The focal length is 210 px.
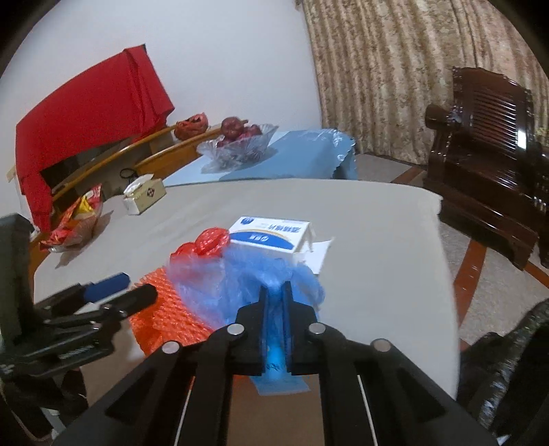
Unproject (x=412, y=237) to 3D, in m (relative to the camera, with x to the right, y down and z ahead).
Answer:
(0.181, 0.005, 0.235)

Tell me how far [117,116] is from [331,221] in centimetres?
140.8

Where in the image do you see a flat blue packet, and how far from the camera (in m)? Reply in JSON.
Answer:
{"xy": [280, 381], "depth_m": 0.085}

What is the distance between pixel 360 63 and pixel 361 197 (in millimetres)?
2048

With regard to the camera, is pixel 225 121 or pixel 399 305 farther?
pixel 225 121

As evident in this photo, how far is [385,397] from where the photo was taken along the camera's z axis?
44 millimetres

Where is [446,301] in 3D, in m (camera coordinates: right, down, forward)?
(0.174, 0.068, 0.153)

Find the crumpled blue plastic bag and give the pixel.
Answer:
[247, 281]

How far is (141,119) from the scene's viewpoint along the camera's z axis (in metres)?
0.935

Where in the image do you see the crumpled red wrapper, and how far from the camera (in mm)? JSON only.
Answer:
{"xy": [206, 242], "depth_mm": 245}

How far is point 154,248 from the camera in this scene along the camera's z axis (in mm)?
338

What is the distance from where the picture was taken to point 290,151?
63.8cm

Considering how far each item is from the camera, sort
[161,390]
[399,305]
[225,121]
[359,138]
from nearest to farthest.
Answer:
[161,390] < [399,305] < [225,121] < [359,138]

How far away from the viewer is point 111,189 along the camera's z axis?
1222mm

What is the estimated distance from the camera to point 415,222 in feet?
0.842

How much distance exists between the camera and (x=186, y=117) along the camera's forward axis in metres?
1.397

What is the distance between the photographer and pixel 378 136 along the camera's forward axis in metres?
1.779

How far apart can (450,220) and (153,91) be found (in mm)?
1944

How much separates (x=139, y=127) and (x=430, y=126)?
64.25 inches

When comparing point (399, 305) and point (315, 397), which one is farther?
point (399, 305)
